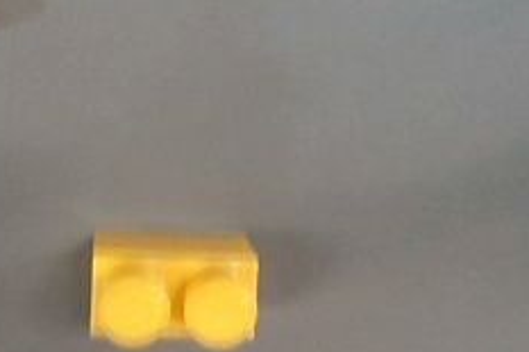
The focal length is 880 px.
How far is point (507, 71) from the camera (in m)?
0.360
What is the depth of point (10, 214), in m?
0.357
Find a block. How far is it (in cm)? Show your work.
Position in the image: (157, 285)
Edge pixels: (91, 290), (255, 290)
Size in pixels = 255 - 91 = 164 px
Physical size ~ 6.0 cm
Depth = focal length * physical size / size in pixels = 880 * 6.0 / 164 = 32.2 cm
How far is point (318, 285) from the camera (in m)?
0.373
